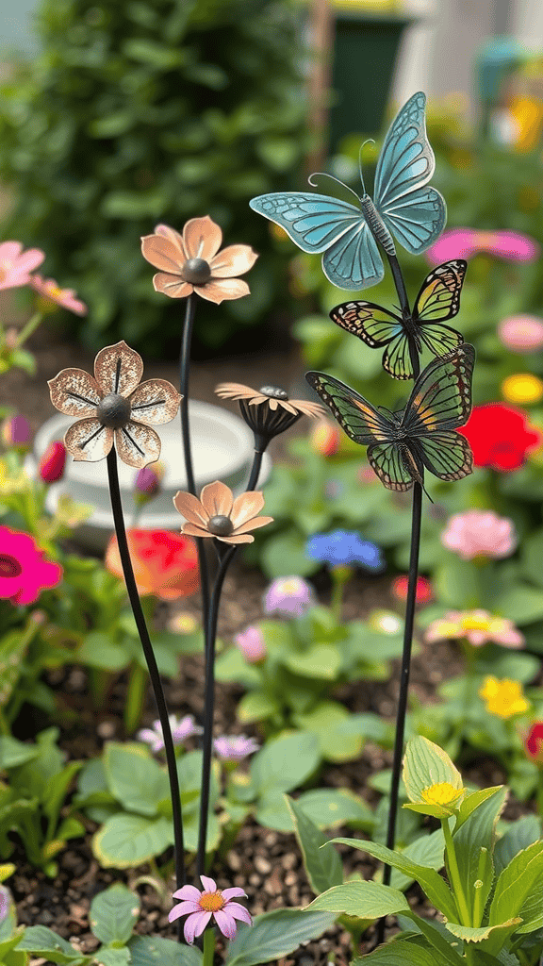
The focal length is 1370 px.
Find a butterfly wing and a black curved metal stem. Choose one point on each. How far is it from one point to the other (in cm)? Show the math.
Butterfly wing: pixel (409, 179), depth ≈ 114.3 cm
Black curved metal stem: pixel (403, 676), depth ≈ 119.6 cm
Difference in the image plane ≈ 42.0 cm
Depth difference = 119.6 − 114.3 = 5.3 cm
Total distance = √(difference in the image plane² + depth difference²) = √(42.0² + 5.3²) = 42.3 cm
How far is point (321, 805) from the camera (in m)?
1.51
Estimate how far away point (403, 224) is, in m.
1.16
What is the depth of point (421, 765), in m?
1.20
